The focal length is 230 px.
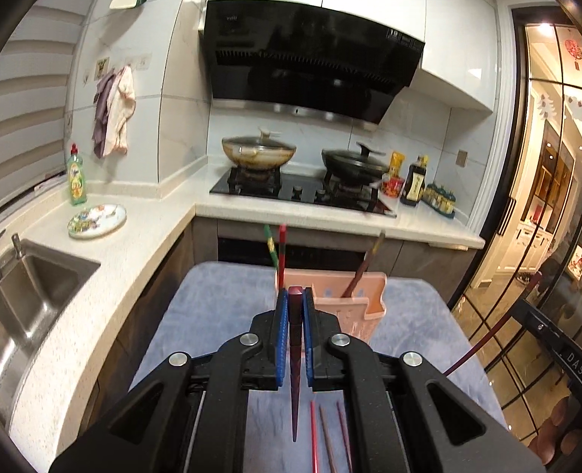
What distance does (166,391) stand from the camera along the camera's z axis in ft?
0.150

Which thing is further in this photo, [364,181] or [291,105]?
[291,105]

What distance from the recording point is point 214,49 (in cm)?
68.8

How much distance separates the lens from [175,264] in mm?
627

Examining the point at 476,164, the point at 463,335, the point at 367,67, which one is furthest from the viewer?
the point at 476,164

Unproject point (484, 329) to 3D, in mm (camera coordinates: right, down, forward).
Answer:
(1478, 726, 1211)

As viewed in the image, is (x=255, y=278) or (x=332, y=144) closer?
(x=255, y=278)

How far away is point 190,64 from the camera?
66.0 cm

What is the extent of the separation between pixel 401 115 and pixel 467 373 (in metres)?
1.324

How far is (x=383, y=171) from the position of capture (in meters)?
0.893

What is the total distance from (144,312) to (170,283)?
16.4 cm

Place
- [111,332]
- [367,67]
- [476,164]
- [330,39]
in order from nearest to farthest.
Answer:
[111,332] < [330,39] < [367,67] < [476,164]

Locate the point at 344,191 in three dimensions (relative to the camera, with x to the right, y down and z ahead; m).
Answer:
(0.243, -0.207, 1.032)

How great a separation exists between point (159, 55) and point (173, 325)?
2.544ft

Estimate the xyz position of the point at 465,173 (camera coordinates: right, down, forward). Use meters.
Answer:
(0.998, -0.358, 1.017)

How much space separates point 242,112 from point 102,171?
774 millimetres

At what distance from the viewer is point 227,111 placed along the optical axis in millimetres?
1097

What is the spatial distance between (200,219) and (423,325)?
0.746 metres

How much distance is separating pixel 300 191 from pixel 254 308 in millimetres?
544

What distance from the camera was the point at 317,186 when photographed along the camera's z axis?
3.554 ft

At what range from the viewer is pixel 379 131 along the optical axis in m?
1.183

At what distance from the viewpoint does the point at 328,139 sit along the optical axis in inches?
47.26

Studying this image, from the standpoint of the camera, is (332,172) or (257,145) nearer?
(257,145)
